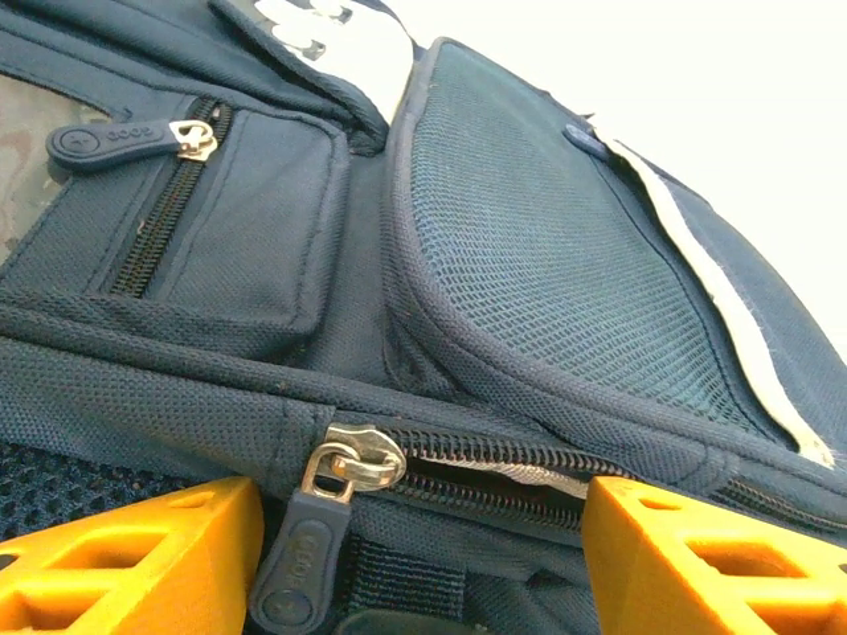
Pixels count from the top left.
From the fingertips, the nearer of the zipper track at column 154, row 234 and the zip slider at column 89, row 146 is the zipper track.
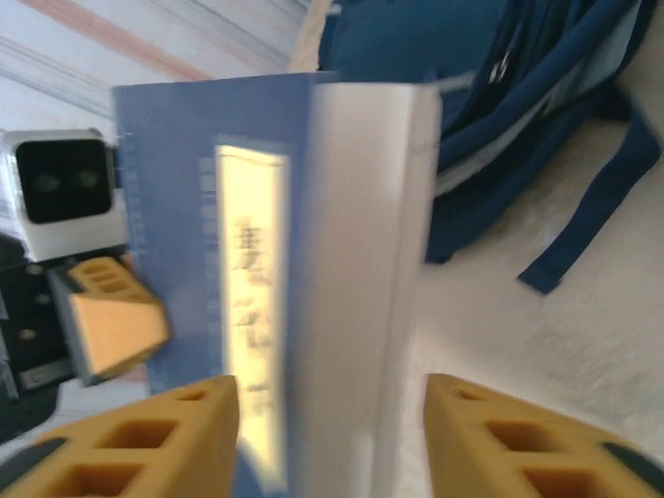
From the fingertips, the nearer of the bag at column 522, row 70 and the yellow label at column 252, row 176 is the yellow label.
